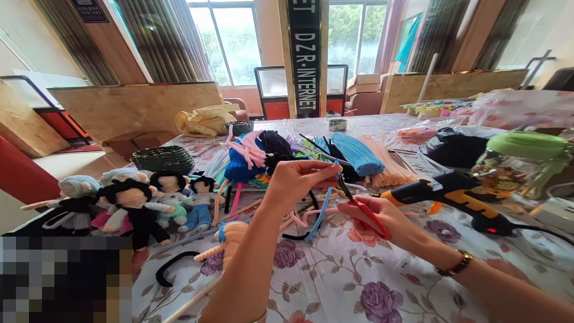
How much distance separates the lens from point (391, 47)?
10.965 ft

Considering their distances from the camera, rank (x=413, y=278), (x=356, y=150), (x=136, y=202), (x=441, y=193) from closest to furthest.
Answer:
(x=413, y=278) → (x=441, y=193) → (x=136, y=202) → (x=356, y=150)

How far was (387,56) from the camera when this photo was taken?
353.1 cm

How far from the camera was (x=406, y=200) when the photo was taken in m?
0.281

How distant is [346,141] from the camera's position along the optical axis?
0.534 meters

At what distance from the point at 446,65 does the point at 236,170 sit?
3227 mm

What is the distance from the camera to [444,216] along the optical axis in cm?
29.2

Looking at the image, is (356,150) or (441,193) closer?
(441,193)

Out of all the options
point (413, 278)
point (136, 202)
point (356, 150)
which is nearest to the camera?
point (413, 278)

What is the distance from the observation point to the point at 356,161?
16.39 inches

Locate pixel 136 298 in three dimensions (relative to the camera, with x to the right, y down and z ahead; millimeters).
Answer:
(-180, 219, 222)

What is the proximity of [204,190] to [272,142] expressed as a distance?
20.5 cm

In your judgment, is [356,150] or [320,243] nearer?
[320,243]

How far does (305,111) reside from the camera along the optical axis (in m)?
4.609

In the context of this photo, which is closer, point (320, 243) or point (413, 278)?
point (413, 278)

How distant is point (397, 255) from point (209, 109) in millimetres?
934

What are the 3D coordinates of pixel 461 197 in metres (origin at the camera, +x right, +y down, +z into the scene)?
(0.253, 0.069, 0.244)

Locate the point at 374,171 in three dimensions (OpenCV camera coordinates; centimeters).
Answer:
(18.8, 2.8, 38.7)

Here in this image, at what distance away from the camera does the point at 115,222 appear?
0.290 meters

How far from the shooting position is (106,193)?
292 millimetres

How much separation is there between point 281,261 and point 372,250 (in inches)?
5.17

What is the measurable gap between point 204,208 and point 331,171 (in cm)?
26.0

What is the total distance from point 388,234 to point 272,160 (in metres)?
0.248
